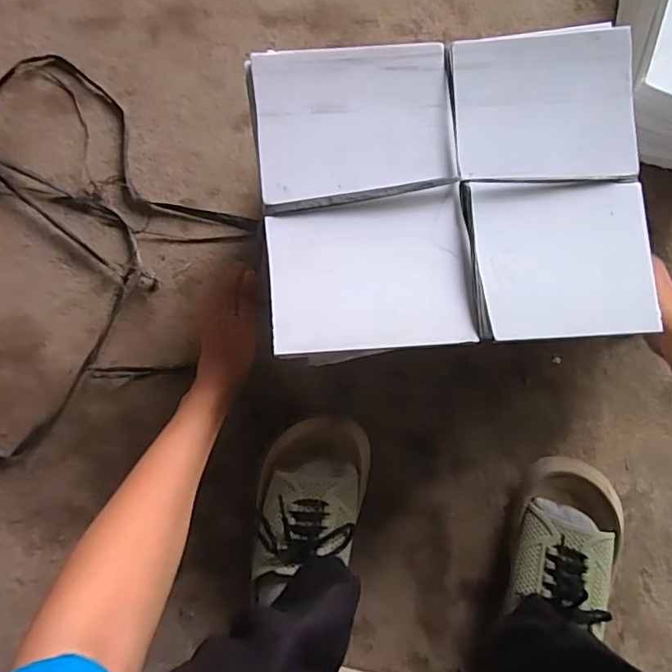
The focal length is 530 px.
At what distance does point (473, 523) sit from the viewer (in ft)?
1.87

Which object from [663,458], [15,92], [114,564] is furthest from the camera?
[15,92]

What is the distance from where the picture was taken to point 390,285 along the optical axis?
0.38 m

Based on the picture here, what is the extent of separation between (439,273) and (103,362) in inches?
15.36

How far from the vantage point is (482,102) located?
35.2 centimetres

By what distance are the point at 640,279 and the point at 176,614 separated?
54.7 cm

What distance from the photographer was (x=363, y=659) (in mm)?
579

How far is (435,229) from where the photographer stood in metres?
0.37

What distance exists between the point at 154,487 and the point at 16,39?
534mm

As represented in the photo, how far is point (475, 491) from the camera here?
56.9 centimetres

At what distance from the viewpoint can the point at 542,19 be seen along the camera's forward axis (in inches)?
21.36

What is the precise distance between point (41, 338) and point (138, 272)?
0.404 ft

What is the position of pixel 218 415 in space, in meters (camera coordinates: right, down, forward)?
(-0.093, 0.062, 0.460)

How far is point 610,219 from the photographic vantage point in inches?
13.90

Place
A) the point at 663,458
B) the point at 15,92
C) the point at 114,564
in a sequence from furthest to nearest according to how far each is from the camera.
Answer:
the point at 15,92 > the point at 663,458 > the point at 114,564

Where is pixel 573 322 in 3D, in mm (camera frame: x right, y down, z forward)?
(172, -11, 362)

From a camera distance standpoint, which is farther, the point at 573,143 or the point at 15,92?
the point at 15,92

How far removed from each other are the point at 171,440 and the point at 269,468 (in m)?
0.16

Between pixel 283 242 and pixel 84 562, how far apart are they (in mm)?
224

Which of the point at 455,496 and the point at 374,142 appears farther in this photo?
the point at 455,496

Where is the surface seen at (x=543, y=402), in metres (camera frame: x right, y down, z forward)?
(0.228, 0.070, 0.561)

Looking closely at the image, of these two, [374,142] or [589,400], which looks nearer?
[374,142]

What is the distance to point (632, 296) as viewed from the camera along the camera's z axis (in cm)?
35.1
